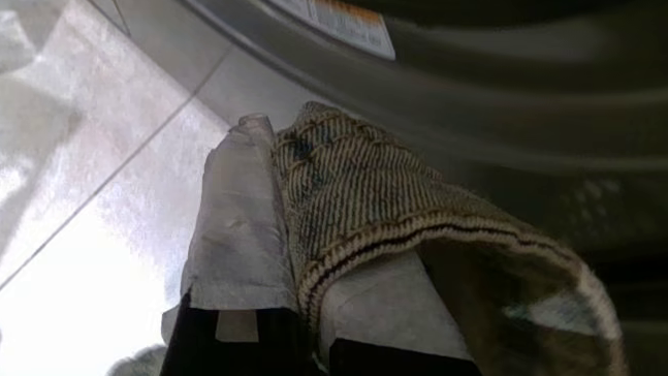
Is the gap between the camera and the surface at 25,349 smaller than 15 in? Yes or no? no
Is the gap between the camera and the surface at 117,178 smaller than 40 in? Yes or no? yes
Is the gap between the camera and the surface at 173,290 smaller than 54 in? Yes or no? yes
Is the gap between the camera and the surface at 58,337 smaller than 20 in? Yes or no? no
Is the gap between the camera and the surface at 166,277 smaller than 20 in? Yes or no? no
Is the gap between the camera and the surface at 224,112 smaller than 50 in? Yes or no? yes
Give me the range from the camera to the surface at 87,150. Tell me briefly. Somewhere near 29.0 in.
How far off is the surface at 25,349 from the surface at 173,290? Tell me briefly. Roughly 6.9 in.
